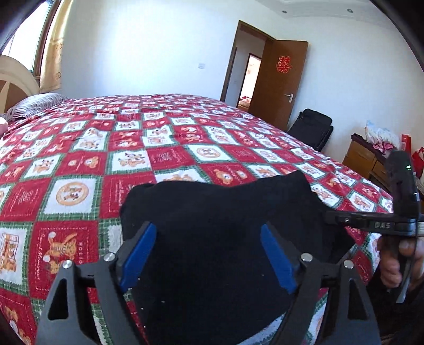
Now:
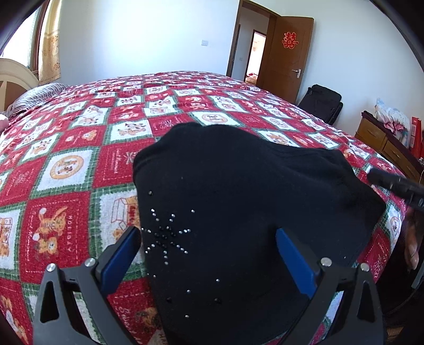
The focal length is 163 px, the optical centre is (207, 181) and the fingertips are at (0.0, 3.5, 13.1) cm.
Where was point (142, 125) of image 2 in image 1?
[141, 156]
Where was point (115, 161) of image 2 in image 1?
[119, 193]
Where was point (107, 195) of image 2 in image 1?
[114, 226]
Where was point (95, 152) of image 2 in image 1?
[98, 181]
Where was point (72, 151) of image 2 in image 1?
[76, 177]
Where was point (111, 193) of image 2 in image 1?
[118, 224]
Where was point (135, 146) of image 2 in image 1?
[136, 179]
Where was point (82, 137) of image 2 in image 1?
[84, 163]
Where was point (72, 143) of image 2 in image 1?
[75, 168]
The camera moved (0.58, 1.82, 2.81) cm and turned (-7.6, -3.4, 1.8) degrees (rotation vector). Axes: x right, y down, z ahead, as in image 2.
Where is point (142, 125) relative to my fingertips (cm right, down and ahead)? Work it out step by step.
Match in image 1: (141, 156)
Lens distortion: too large to triangulate
Depth by eye ≈ 27.2 cm
Right of the camera ≈ -12.0 cm
Down from the camera ≈ -10.3 cm
Offset = (right, down, depth) - fingertips = (-12.0, -10.3, 27.2) - (0.0, 3.5, 13.1) = (-12.0, -13.8, 14.1) cm
Is that point where the fingertips would close? no
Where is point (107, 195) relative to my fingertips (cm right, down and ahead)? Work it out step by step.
Match in image 1: (114, 226)
Lens distortion: large, but it mostly cancels out here
Without the rotation = (114, 226) rotated by (7.6, 3.4, -1.8) degrees = (130, 205)
Parallax in x = 130 - 107 = 23 px
Pixels from centre = 130 - 207 = -77 px
Depth = (focal length * move right - pixels from centre * move ahead) / parallax = (163 * 0.58 - (-77) * 2.81) / 23 = (94.54 - (-216.37)) / 23 = 310.91 / 23 = 13.5 cm
Right of the camera ≈ -9.6 cm
Down from the camera ≈ 1.4 cm
Offset = (right, down, depth) - fingertips = (-9.6, 1.4, 13.5) - (0.0, 3.5, 13.1) = (-9.6, -2.1, 0.4) cm
Is that point where the fingertips would close? no
